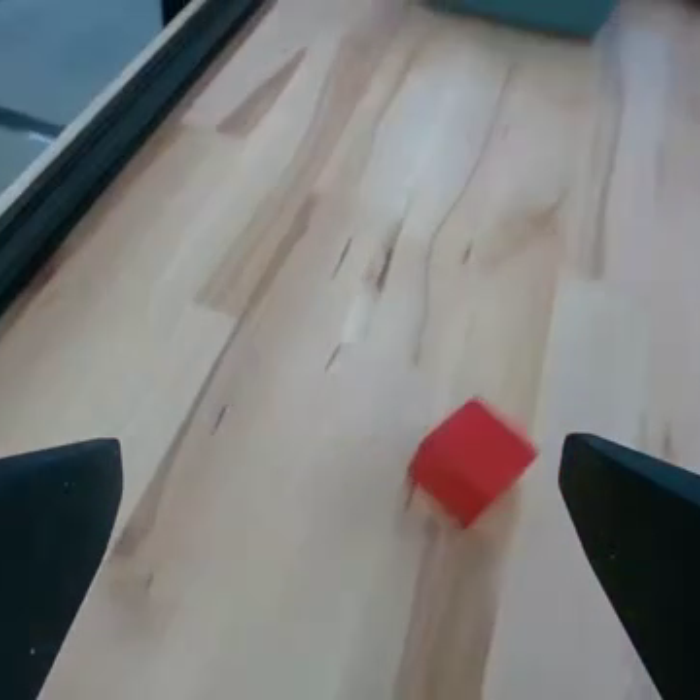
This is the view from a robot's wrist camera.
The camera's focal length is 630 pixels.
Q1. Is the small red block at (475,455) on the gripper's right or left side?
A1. right

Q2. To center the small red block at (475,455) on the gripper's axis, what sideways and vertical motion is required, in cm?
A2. right: 5.7 centimeters and down: 5.3 centimeters

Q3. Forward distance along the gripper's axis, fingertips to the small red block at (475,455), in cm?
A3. about 10.0 centimeters

